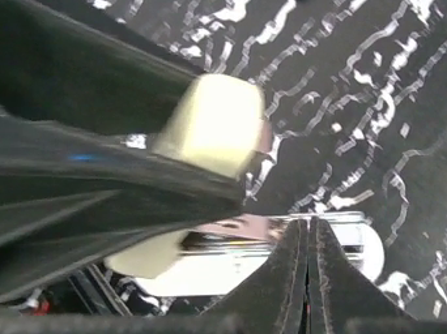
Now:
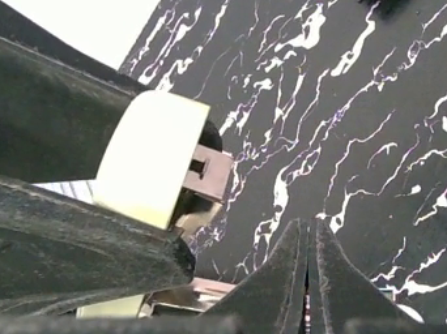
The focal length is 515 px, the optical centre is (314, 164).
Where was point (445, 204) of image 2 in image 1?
[361, 136]
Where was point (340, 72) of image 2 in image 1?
[267, 40]
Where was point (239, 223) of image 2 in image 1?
hidden
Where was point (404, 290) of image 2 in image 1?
[331, 205]
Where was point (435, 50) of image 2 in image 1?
[347, 21]
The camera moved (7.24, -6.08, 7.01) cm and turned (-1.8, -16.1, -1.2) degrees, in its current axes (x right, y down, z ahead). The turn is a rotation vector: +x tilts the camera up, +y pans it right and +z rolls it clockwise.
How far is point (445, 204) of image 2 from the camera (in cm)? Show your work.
Match in image 1: (361, 136)
Lens distortion: small
With the camera's turn undone = (361, 136) rotated by (1.8, 16.1, 1.2) degrees = (516, 120)
Shift in y = 120 - 204 = -84 px
Pixels from centre = 120 - 164 = -44 px
Depth = (focal length * move down - pixels from centre * move ahead) / shift = (515 * (-6.08) - (-44) * 7.01) / (-84) = (-3131.2 - (-308.44)) / (-84) = -2822.76 / (-84) = 33.6 cm
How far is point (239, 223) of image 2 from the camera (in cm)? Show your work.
Match in image 1: hidden, so can't triangulate
Depth by eye ~ 44.5 cm
